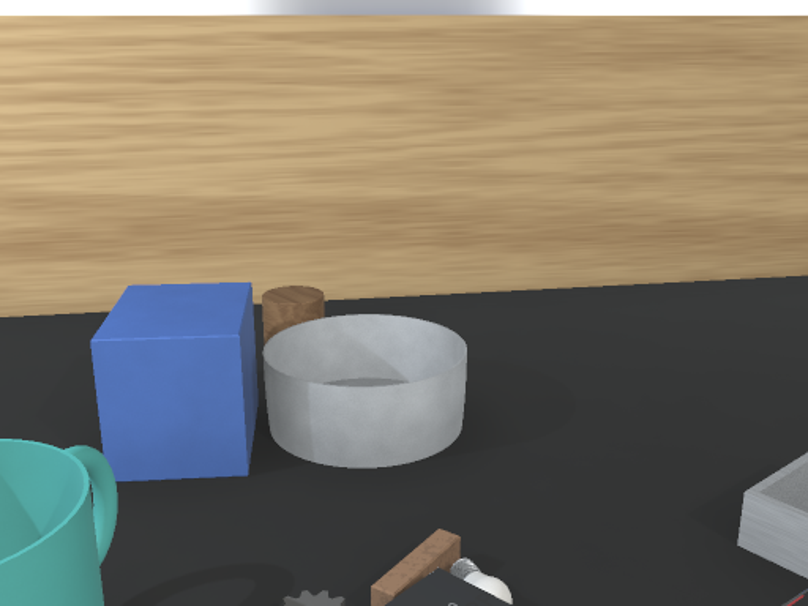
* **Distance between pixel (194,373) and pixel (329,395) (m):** 0.074
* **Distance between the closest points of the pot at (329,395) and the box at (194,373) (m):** 0.007
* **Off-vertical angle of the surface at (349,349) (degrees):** 2
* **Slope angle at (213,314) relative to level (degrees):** 0
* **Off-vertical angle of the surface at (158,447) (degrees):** 0
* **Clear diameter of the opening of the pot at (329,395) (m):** 0.123
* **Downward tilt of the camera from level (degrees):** 18
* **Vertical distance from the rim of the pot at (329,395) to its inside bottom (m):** 0.046
